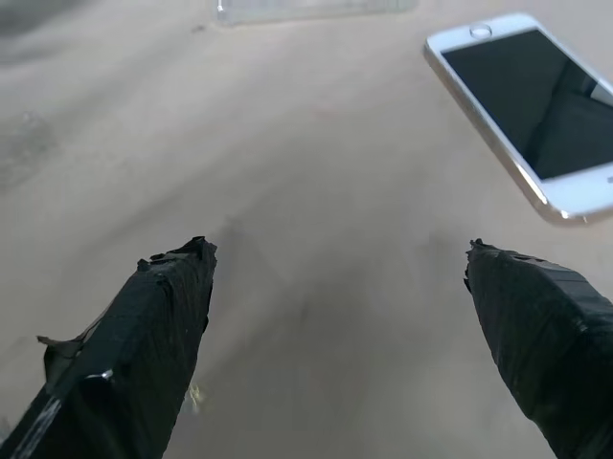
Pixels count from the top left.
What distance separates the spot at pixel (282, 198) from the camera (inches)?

6 inches

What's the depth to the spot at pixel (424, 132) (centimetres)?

16 centimetres

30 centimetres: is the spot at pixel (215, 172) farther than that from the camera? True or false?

false

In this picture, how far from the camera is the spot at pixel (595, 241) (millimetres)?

121 millimetres

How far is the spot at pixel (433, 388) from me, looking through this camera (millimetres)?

95 millimetres

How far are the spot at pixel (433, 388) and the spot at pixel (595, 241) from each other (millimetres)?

76 millimetres

